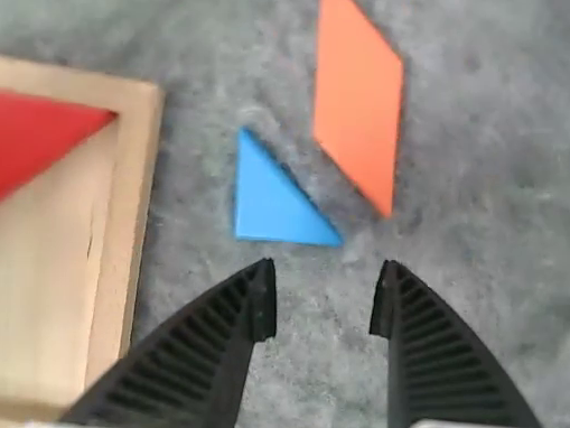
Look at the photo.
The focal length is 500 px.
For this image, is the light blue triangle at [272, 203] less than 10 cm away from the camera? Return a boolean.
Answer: false
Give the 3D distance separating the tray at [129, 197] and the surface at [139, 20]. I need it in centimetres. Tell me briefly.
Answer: Just about 5.6 cm.
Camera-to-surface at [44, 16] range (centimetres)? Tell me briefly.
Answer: Close to 16.0 cm.
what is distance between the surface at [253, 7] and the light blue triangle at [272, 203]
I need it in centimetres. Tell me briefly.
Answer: Roughly 6.2 cm.
